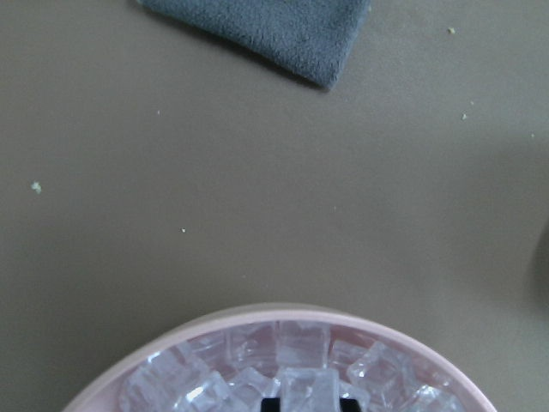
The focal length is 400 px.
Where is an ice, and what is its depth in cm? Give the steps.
Location: (304, 341)
Edges: (278, 343), (327, 345)
Size in pixels = √((327 − 278)² + (345 − 343)²) = 49 px
Actual size ≈ 2.2 cm
Depth = focal length × actual size ÷ size in pixels = 400 × 2.2 ÷ 49 = 18.0 cm
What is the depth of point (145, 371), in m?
0.175
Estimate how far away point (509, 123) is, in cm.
24.6
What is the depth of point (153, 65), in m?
0.226
